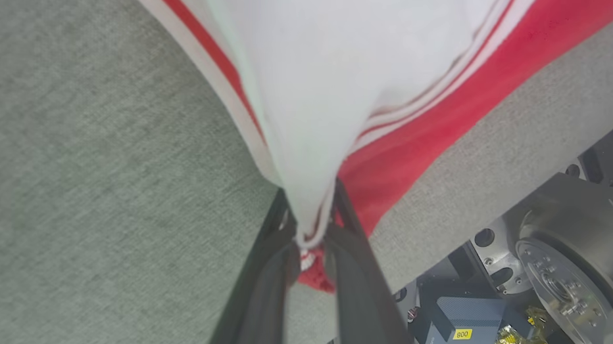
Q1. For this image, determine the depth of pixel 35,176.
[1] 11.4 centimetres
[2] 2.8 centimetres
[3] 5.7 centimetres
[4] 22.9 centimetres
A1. 1

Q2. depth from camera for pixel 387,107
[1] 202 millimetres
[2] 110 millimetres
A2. 2

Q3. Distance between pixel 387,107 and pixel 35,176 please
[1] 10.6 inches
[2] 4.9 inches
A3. 2

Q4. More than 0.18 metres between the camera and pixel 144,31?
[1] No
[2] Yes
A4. 1

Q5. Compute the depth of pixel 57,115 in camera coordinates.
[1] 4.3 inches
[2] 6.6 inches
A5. 1

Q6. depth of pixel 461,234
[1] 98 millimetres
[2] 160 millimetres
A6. 2

